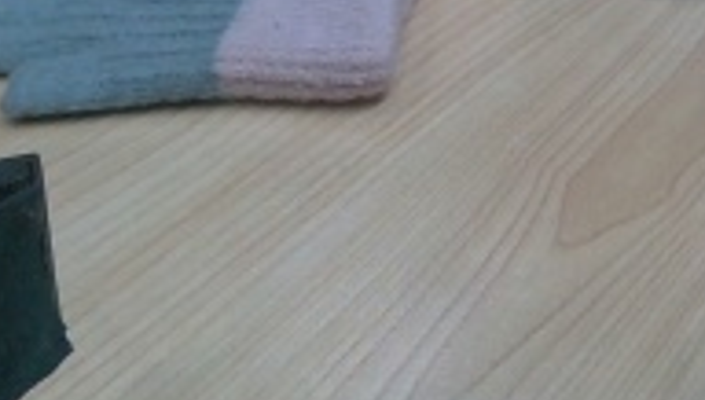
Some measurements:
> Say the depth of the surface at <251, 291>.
Its depth is about 17.7 cm.
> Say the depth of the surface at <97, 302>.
Its depth is about 17.7 cm.
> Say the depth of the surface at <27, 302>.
Its depth is about 8.6 cm.
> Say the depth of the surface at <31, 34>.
Its depth is about 25.9 cm.
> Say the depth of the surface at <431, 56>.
Its depth is about 24.8 cm.
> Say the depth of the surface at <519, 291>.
Its depth is about 17.1 cm.
